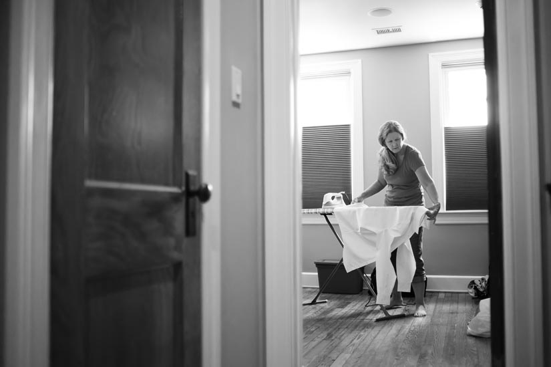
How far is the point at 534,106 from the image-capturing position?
1.60 meters

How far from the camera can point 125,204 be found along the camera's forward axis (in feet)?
3.35

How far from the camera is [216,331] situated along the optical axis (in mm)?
1425

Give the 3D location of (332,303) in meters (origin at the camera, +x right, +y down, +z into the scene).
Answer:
(0.49, 1.04, 4.45)

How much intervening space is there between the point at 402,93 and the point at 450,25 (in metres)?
0.81

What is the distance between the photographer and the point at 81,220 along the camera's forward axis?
2.90ft

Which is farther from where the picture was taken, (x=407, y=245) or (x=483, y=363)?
(x=407, y=245)

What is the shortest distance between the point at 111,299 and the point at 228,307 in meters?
0.60

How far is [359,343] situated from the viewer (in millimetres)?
3062

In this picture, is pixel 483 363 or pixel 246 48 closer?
pixel 246 48

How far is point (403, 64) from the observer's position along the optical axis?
5273 mm

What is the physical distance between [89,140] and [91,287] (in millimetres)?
264

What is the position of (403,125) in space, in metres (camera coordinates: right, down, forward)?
(1.31, -0.59, 5.25)

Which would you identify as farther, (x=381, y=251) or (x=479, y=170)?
(x=479, y=170)

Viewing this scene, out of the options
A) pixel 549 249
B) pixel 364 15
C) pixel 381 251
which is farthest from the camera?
pixel 364 15

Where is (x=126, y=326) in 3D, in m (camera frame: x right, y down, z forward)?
(-0.30, 0.29, 1.05)

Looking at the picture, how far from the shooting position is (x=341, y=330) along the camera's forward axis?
341cm

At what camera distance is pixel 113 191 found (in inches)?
38.8

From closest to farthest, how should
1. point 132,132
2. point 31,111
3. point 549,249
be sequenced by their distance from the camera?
point 31,111, point 132,132, point 549,249

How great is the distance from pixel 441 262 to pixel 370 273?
0.71 meters

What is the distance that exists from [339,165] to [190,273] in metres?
4.31

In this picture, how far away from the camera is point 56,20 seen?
35.1 inches

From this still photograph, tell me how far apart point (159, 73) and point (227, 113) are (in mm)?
426
